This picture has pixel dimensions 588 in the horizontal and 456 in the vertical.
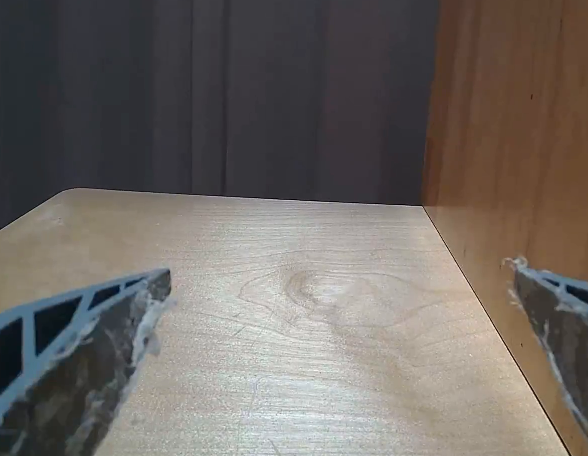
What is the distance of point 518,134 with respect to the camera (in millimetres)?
268

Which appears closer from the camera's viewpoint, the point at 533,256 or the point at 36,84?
the point at 533,256

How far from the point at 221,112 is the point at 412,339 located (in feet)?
2.482

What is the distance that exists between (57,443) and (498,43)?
313 mm

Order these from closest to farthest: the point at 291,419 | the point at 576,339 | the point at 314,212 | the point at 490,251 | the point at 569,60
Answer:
the point at 576,339 → the point at 569,60 → the point at 291,419 → the point at 490,251 → the point at 314,212

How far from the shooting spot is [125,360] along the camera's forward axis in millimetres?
104

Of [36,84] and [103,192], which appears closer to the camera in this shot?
[103,192]

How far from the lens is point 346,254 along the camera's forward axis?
40.1cm

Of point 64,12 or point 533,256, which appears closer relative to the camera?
point 533,256

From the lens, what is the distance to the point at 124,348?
0.104m

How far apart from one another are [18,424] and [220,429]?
0.170 metres

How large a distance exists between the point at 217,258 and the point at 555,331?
0.324 m

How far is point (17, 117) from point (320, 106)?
0.614 meters

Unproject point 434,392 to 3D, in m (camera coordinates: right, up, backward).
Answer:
(0.071, -0.086, -0.253)

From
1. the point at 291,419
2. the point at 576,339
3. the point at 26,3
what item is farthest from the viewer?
the point at 26,3

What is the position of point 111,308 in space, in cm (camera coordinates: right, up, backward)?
(-3.5, -1.6, -9.7)

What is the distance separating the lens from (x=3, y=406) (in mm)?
74

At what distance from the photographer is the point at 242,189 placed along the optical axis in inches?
39.67

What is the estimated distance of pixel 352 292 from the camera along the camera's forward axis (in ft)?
1.143

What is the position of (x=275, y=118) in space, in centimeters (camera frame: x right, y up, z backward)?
(-4.0, 21.1, -95.6)

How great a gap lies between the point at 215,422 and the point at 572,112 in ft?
0.720

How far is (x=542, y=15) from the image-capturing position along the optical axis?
22.9 centimetres

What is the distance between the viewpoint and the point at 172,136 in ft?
3.209
